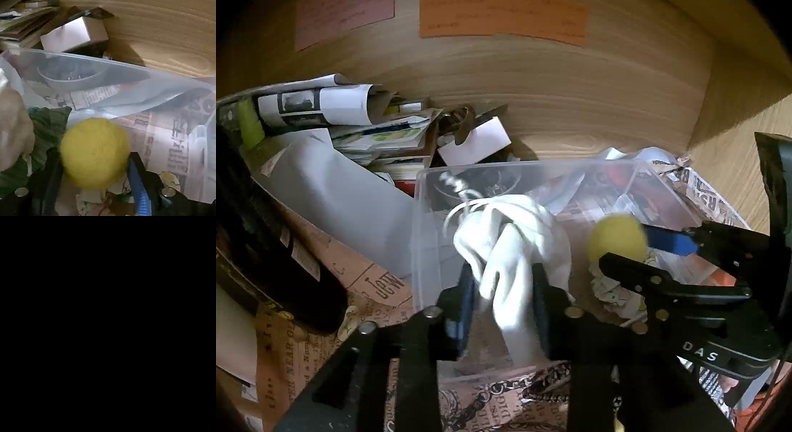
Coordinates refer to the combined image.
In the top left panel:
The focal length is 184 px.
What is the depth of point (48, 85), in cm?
24.2
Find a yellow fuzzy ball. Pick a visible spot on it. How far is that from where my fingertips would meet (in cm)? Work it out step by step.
Where the fingertips would meet: pixel (95, 163), depth: about 12.9 cm
Yellow fuzzy ball: pixel (96, 152), depth: about 10.1 cm
Ahead = object depth - fingertip depth = 10.1 - 12.9 = -2.8 cm
Right of the fingertips: about 0.0 cm
Down from the fingertips: about -1.4 cm
Straight-line distance = sqrt(ahead^2 + right^2 + down^2) = sqrt((-2.8)^2 + 0.0^2 + (-1.4)^2) = 3.1 cm
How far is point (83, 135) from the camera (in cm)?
10.7
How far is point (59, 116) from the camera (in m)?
0.17
